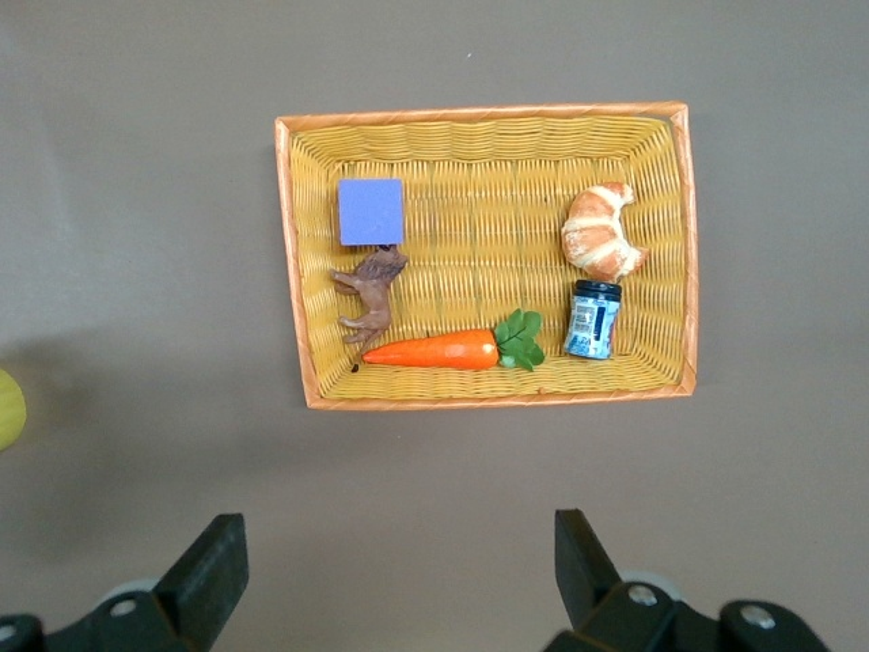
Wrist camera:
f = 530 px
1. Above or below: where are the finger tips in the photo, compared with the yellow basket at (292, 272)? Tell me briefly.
The finger tips appear below the yellow basket at (292, 272) in the photo.
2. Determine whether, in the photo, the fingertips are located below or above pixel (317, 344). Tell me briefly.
The fingertips appear below pixel (317, 344) in the photo.
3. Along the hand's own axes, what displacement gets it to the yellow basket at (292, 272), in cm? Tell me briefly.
You'd move 12.3 cm left, 7.3 cm up and 34.5 cm forward.
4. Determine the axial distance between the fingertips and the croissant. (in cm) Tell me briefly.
36.9 cm more.
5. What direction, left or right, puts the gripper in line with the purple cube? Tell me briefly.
Left, as far as I can tell.
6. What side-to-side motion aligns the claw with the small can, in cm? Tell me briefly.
Maybe 17.1 cm right.
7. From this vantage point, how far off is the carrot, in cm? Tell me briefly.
Somewhere near 55.4 cm.
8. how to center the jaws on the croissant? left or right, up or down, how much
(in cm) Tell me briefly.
Approximately 17.7 cm right and 10.9 cm up.
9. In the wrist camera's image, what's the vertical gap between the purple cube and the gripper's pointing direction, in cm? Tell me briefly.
Around 12.9 cm up, I think.
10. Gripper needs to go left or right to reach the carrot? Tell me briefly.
Looks like right.
